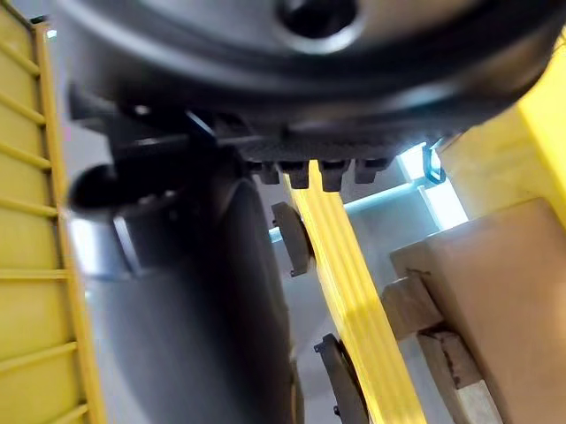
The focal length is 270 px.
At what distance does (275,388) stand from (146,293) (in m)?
0.039

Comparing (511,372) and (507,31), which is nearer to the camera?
(507,31)

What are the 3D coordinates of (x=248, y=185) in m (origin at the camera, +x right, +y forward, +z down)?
(-0.010, 0.064, -0.008)

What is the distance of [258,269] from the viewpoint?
0.060m

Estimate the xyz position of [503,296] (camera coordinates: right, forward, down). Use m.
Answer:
(0.408, 0.507, 0.151)

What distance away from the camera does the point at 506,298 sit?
506 mm

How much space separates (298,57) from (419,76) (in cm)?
2.0

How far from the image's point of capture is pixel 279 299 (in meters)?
0.072

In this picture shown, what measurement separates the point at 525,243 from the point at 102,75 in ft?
2.285

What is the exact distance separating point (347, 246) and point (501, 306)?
15.71 inches

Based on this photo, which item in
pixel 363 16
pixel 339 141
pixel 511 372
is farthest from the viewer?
pixel 511 372

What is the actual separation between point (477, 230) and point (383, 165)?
55.7cm

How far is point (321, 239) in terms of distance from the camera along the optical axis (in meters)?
0.325

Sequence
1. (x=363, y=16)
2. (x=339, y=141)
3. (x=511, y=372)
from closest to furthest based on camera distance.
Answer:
(x=363, y=16)
(x=339, y=141)
(x=511, y=372)

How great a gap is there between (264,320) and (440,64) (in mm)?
60

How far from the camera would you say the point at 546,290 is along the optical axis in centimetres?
50.7

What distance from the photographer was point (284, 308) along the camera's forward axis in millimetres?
74

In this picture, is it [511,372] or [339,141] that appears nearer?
[339,141]

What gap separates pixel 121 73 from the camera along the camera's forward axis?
48 millimetres

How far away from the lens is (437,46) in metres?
0.042

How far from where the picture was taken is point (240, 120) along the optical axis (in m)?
0.054

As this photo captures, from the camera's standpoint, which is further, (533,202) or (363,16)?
(533,202)

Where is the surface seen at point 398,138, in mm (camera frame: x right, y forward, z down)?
(23, 57, -17)
